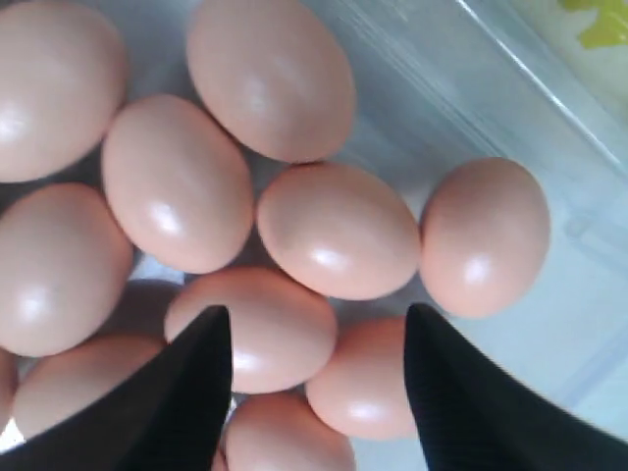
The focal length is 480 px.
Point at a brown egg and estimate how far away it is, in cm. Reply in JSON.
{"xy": [271, 73], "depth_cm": 12.9}
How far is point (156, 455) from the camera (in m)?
0.068
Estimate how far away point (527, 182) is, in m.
0.150
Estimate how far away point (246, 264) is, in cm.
16.8
